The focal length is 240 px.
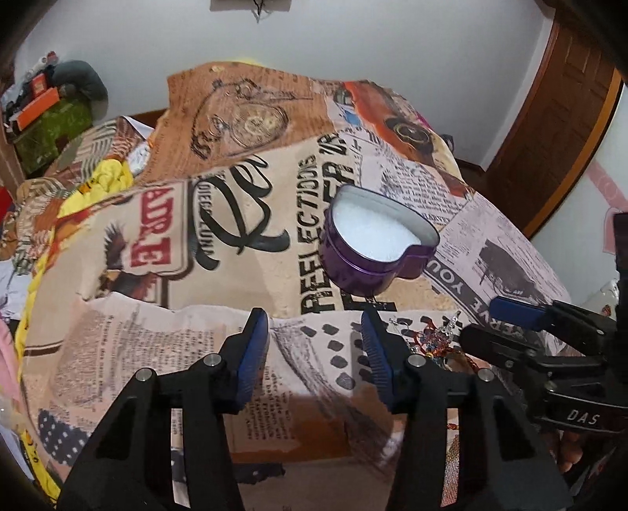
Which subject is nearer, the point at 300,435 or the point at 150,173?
the point at 300,435

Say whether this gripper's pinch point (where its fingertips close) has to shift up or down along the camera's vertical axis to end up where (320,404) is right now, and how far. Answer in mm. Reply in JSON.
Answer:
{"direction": "down", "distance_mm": 40}

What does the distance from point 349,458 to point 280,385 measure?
0.05m

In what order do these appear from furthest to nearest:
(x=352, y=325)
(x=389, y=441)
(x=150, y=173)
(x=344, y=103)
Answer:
(x=344, y=103), (x=150, y=173), (x=352, y=325), (x=389, y=441)

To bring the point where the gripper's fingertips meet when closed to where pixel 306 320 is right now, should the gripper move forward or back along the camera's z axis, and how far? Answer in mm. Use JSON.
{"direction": "forward", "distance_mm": 20}

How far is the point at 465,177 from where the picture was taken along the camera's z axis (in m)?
1.68

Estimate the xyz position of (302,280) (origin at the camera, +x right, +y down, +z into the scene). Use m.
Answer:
(-0.010, 0.021, 0.181)

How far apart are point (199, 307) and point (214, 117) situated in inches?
17.34

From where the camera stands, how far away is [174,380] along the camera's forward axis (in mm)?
65

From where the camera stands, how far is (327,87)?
644 mm

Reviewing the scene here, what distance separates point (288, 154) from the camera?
30.8 cm

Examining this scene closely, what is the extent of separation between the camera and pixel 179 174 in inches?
15.50

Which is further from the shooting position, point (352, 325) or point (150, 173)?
point (150, 173)

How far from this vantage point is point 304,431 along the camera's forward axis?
0.10m

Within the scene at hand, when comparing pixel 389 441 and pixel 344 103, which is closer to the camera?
pixel 389 441

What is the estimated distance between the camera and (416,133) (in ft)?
1.92

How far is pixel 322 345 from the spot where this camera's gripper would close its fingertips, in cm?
2.2

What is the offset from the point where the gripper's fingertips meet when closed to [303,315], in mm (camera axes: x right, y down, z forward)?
(-7, 6, 23)

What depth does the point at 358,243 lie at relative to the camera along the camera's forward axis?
17.5 centimetres

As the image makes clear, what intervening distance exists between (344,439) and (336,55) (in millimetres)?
1493

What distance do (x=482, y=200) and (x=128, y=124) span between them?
1.03m

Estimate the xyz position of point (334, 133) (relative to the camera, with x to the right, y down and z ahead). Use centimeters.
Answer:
(3.3, -19.6, 36.3)

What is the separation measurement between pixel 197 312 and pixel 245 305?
34 mm

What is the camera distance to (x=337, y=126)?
0.42 metres

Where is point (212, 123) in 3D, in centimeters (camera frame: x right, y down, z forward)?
(-21.2, -26.8, 41.5)

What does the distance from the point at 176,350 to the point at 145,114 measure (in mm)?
877

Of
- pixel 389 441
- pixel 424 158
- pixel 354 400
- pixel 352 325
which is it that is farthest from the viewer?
pixel 424 158
